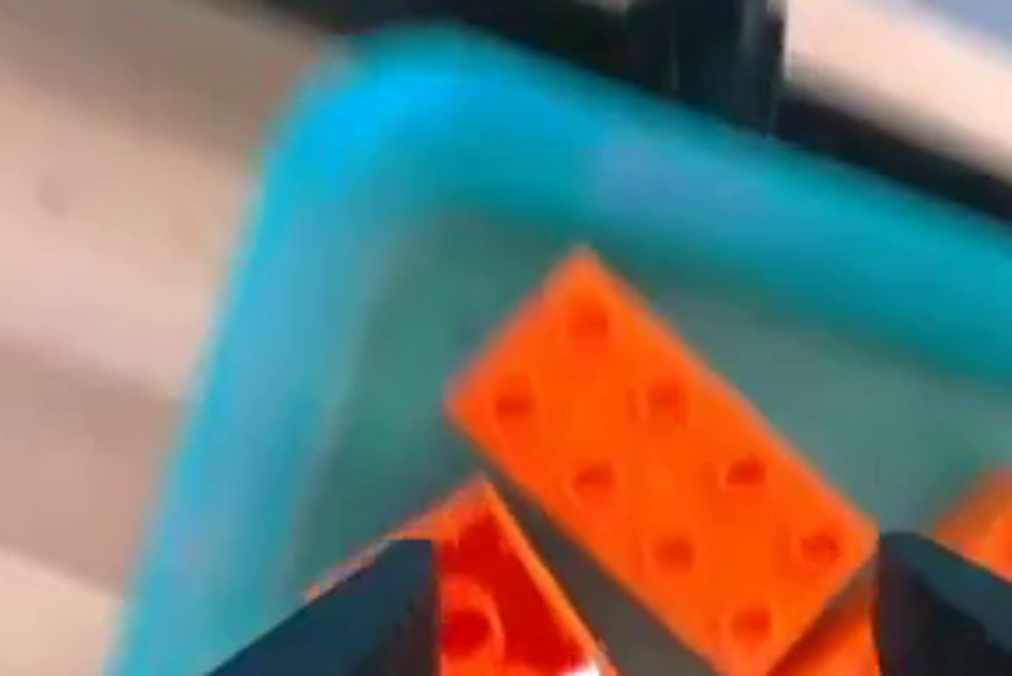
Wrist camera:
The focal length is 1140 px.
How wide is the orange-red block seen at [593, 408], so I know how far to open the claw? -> Probably around 3.2 cm.
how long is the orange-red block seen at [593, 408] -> I'd put the orange-red block seen at [593, 408] at 6.5 cm.
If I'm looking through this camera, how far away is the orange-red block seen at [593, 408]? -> Somewhere near 17.0 cm.
